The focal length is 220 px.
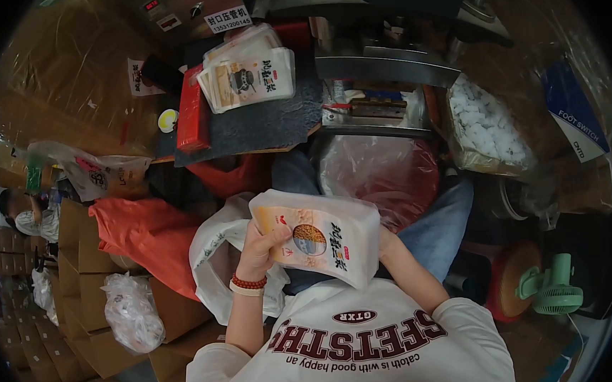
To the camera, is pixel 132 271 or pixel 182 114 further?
pixel 132 271

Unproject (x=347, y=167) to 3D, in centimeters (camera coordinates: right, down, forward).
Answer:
(12.8, -7.3, 66.4)

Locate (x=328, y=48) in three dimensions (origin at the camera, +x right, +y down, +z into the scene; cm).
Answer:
(3.0, -18.6, 24.1)

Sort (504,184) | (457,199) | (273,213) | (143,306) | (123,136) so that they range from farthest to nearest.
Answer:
(504,184) → (143,306) → (457,199) → (123,136) → (273,213)

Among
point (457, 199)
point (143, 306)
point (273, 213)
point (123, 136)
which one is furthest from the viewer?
point (143, 306)

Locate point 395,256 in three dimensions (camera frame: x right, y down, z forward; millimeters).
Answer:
(152, 110, 336)

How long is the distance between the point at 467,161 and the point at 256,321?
48.2 cm

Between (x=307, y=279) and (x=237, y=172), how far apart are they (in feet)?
1.269

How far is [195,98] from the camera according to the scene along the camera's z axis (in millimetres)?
421

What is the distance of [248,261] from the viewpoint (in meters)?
0.320

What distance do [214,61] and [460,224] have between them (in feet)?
2.389

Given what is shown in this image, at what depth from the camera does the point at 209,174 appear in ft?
2.223

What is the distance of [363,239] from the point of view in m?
0.227

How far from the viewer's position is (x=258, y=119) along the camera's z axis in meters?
0.439

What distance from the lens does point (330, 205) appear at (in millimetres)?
258

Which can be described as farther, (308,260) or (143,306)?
(143,306)

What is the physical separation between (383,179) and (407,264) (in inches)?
16.70

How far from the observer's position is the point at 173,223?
0.565 m

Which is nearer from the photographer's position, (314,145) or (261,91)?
(261,91)

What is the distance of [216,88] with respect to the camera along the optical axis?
0.423m

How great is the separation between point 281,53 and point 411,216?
1.718 ft

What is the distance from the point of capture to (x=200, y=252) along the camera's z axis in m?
0.447

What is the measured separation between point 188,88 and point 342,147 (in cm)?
44.2
